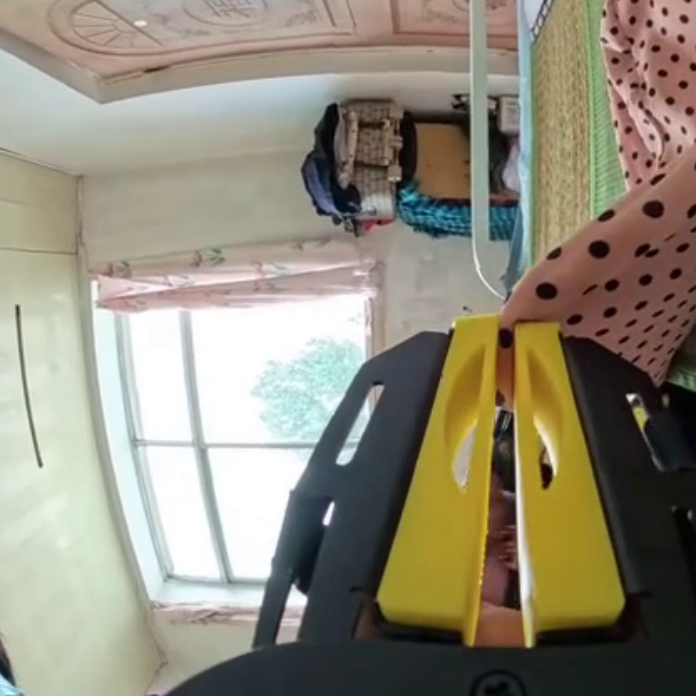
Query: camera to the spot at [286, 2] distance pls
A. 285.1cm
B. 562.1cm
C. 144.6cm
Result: C.
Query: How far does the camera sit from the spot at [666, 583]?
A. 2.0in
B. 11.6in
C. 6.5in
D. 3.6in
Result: A.
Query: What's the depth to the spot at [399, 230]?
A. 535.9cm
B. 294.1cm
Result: B.
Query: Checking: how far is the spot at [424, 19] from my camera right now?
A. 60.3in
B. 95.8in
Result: A.
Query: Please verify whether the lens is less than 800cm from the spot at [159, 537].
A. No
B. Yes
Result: B.
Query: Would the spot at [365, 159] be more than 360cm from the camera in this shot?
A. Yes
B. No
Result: B.
